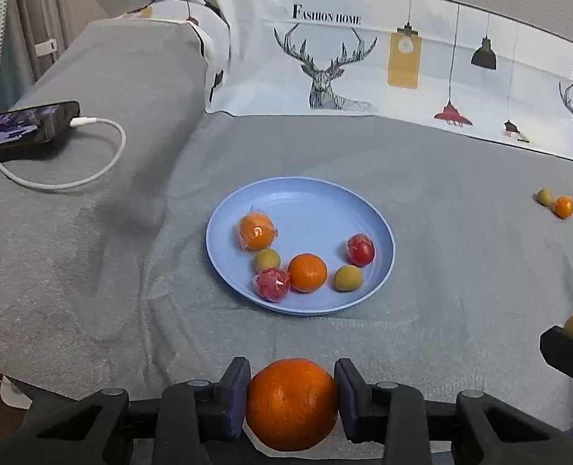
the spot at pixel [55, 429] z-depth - 0.07 metres
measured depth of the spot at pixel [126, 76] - 0.39 metres
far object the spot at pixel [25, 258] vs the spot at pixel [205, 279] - the spot at pixel [205, 279]
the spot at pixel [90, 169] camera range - 0.28 metres
